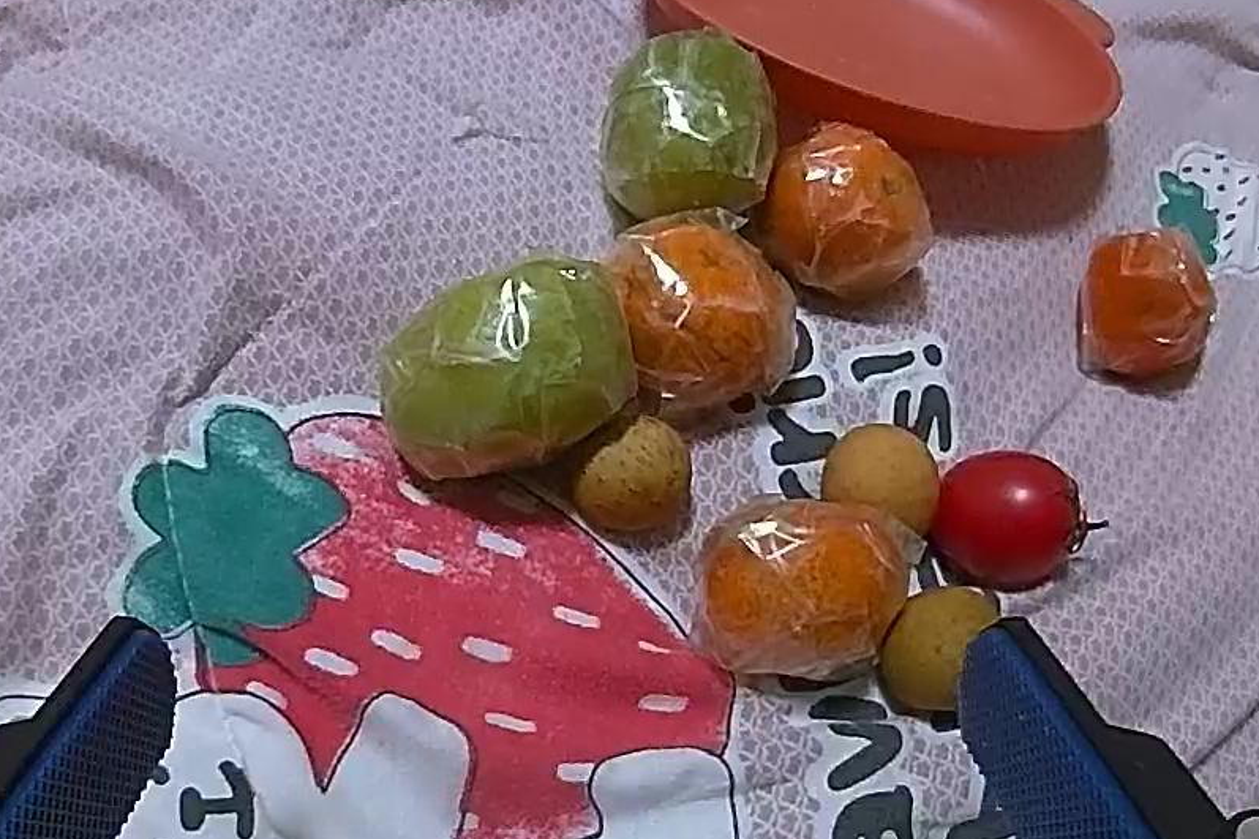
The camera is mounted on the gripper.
(1) Looking from the camera, should the label 'the red tomato at (1005,525) is on the left of the green fruit at (523,361)' be rejected?
Solution: yes
(2) To carry something from the green fruit at (523,361) over to the small yellow-green fruit at (926,645), which direction in the camera image does the arm travel, left or right?
Solution: right
(3) A crop window starts centred on the image; to bring it closer to the red tomato at (1005,525), should it slide right or left?
Solution: right
(4) If your eyes travel up the frame, which of the plastic-wrapped orange at (847,217) or the small yellow-green fruit at (926,645) is the final one they meet?
Solution: the plastic-wrapped orange
